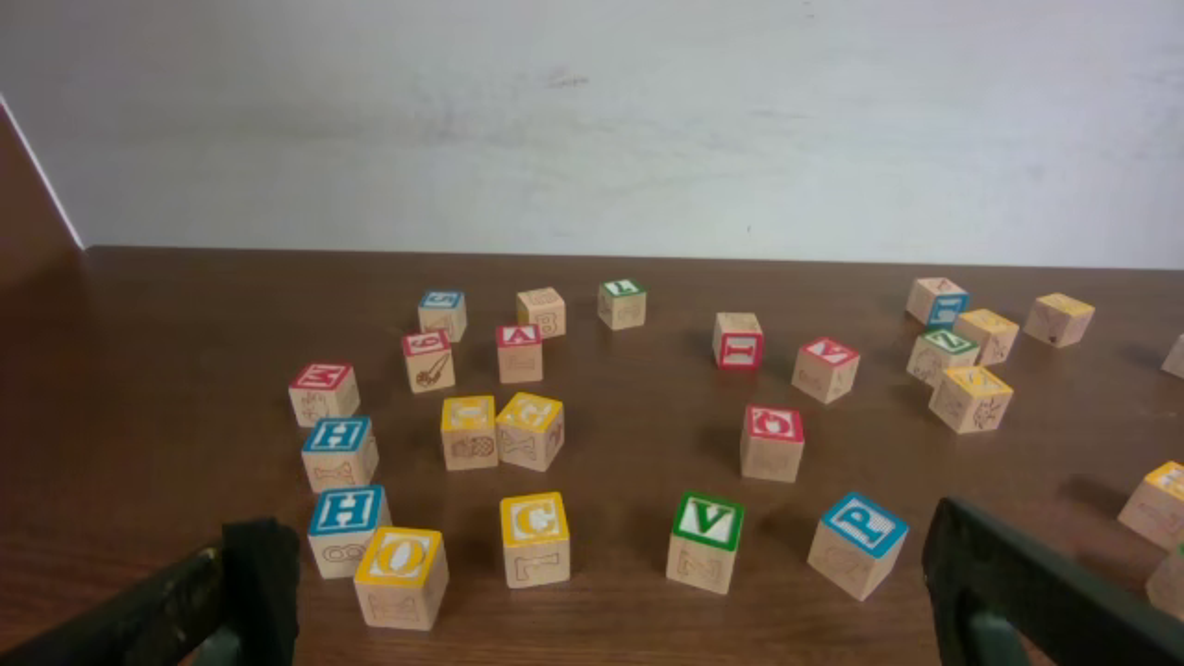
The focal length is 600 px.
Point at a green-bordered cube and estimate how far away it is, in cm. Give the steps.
Pixel: (709, 518)
Endpoints: (694, 585), (714, 499)
Apparent span = sqrt((714 - 694)**2 + (585 - 499)**2) = 88 px
True span ~ 4.1 cm
Distance from the camera = focal length * true span / apparent span = 600 * 4.1 / 88 = 28.0 cm
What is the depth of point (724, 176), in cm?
58.3
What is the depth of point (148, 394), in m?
0.41
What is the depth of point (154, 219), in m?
0.62
